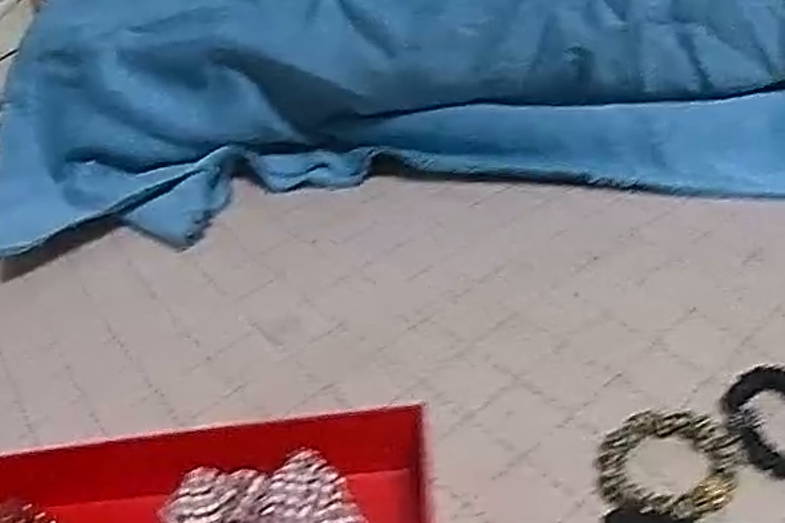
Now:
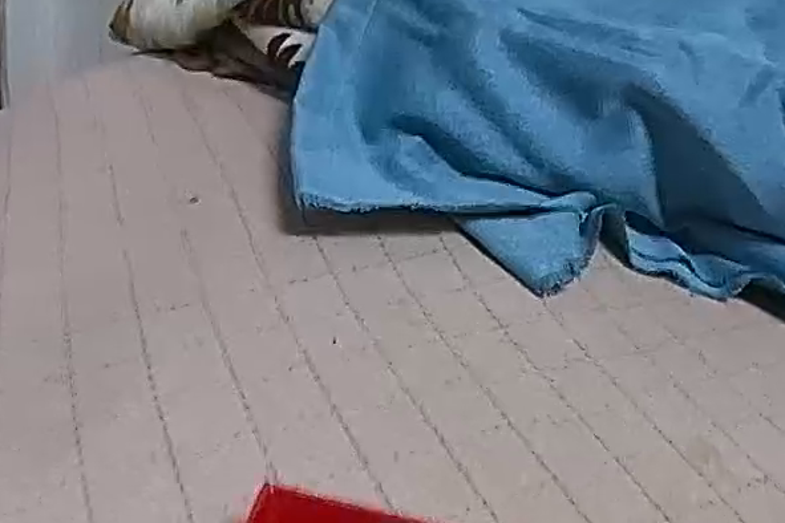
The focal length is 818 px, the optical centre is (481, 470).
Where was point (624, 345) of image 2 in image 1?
[243, 261]
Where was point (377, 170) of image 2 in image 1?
[66, 201]
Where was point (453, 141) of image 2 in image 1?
[112, 153]
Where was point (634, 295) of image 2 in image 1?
[269, 213]
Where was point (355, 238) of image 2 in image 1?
[51, 263]
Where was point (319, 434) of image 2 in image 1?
[6, 419]
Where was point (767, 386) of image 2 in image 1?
[368, 246]
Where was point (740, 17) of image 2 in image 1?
out of view
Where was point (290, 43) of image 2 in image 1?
out of view
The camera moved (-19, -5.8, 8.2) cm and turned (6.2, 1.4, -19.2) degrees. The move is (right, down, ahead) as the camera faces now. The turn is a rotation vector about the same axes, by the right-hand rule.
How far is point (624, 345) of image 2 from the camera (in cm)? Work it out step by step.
Match in image 1: (243, 261)
Lens distortion: too large to triangulate
Depth: about 40.8 cm
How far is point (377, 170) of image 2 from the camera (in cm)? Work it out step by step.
Match in image 1: (66, 201)
Lens distortion: too large to triangulate
Depth: about 46.1 cm
